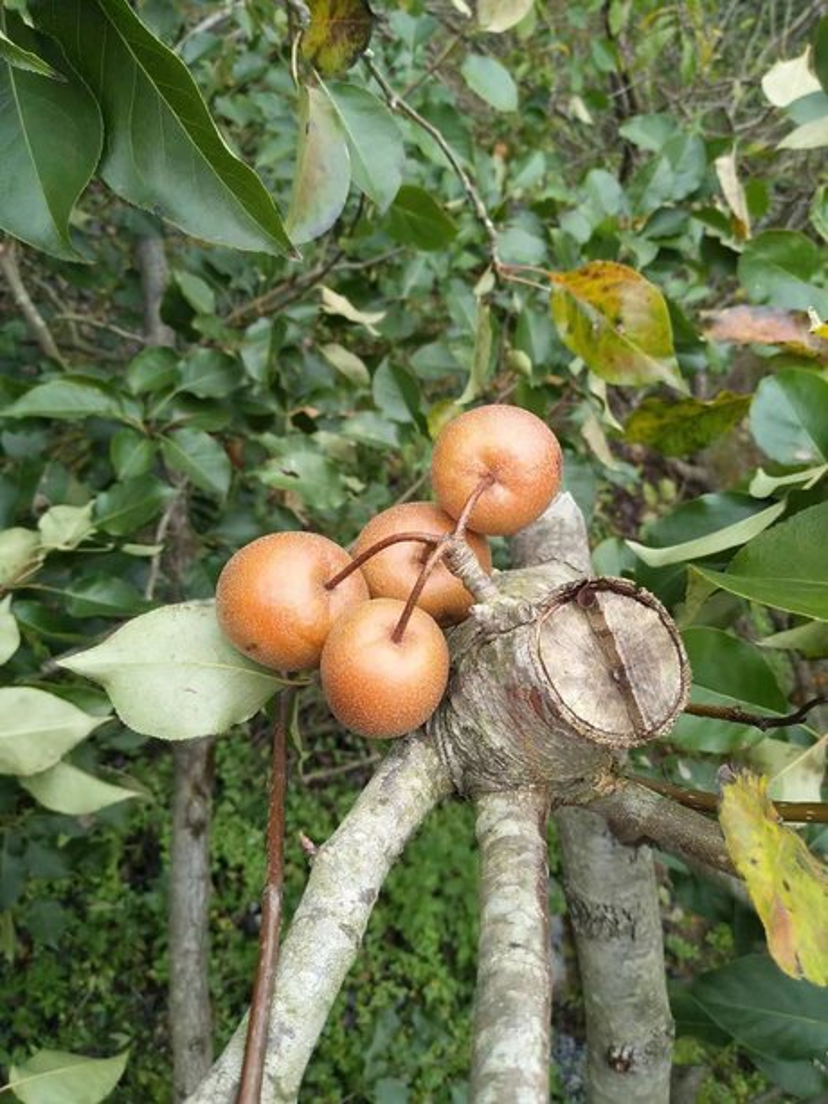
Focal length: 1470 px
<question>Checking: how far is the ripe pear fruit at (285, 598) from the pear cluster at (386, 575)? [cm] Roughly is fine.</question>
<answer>approx 3cm</answer>
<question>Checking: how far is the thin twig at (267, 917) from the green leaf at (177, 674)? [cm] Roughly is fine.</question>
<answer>approx 8cm</answer>
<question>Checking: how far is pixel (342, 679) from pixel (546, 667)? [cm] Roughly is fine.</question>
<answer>approx 6cm</answer>
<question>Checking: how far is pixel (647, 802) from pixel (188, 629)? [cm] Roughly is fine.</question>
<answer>approx 15cm</answer>
